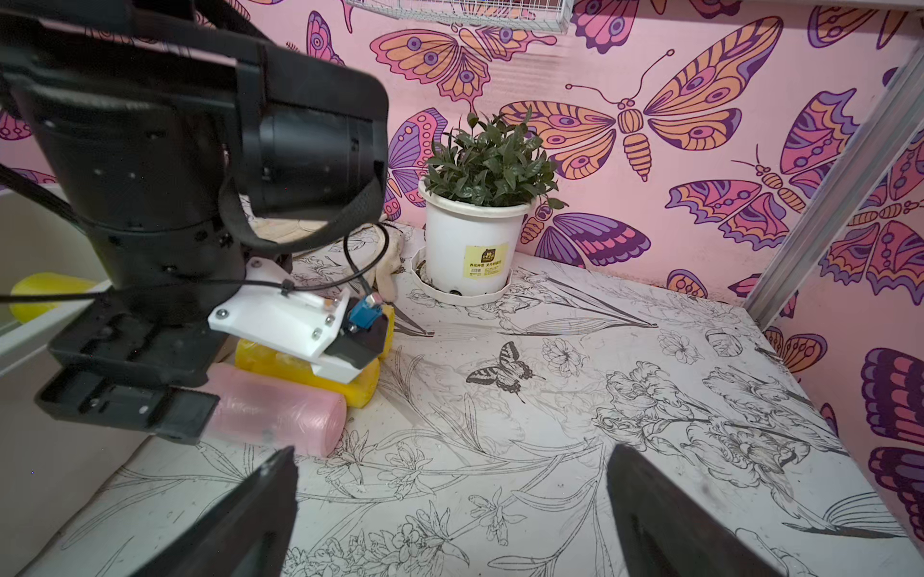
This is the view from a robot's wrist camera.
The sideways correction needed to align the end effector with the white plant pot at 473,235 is 2.2 cm right.
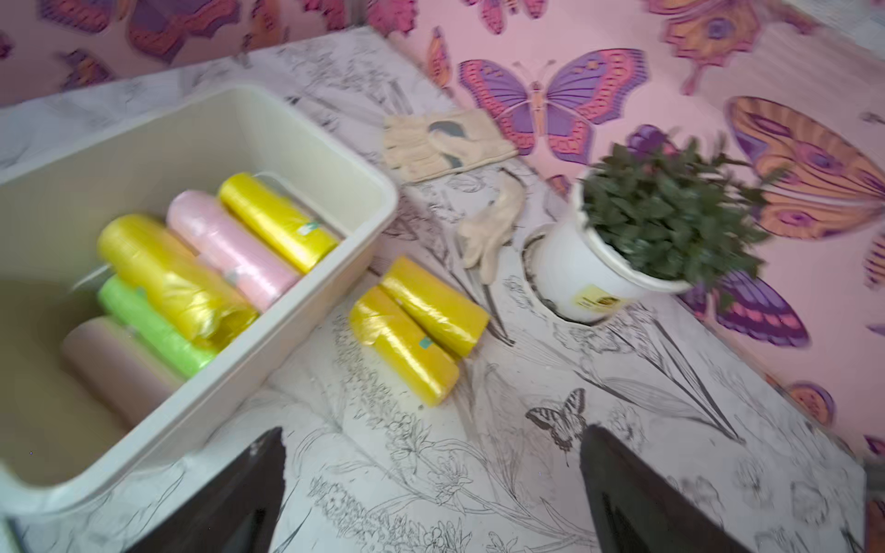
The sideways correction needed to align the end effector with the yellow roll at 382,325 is 5.8 cm left.
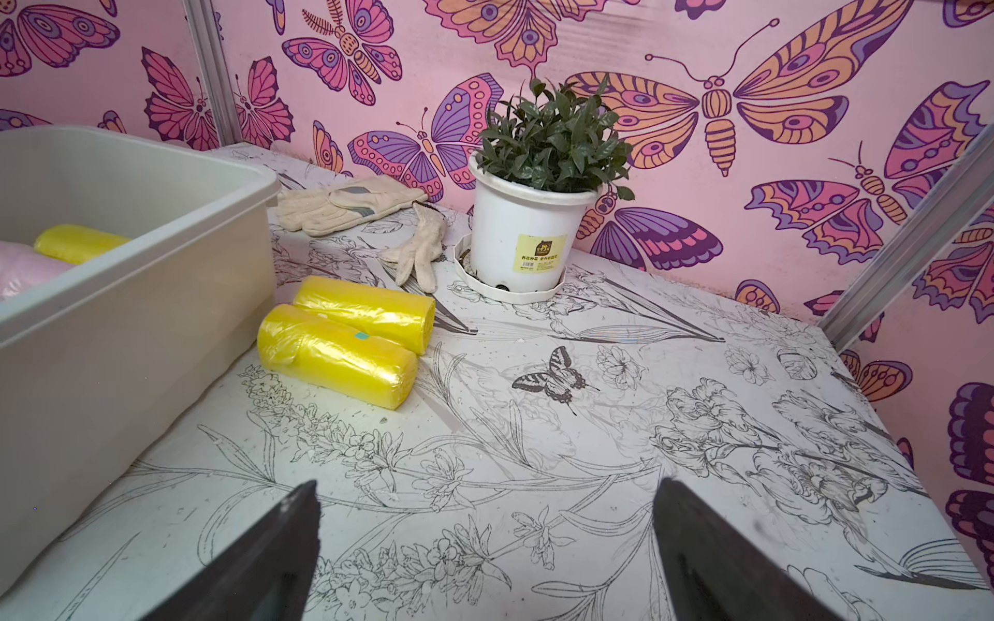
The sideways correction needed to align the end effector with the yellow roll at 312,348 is 15.0 cm left.
